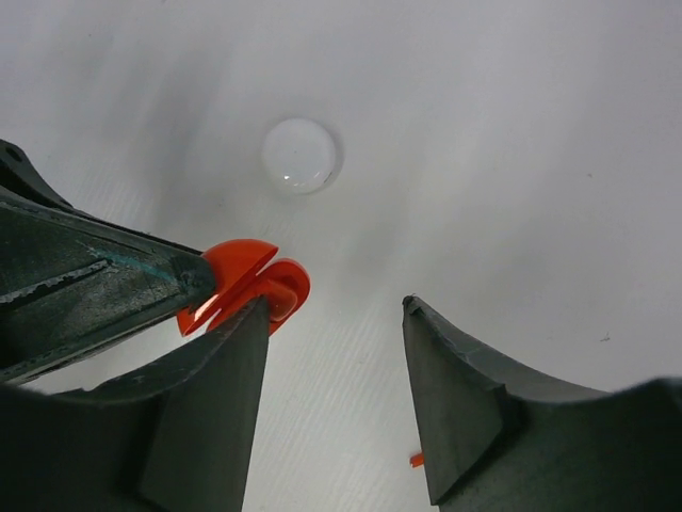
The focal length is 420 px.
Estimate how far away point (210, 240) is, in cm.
29.2
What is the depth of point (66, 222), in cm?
13.4
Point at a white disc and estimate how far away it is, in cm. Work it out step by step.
Position in the image: (299, 149)
Edge pixels: (299, 118), (299, 193)
Apparent span = 193 - 118 = 75 px
Real span ≈ 4.9 cm
Distance from the camera = focal length * real span / apparent span = 420 * 4.9 / 75 = 27.4 cm
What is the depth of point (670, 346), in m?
0.267
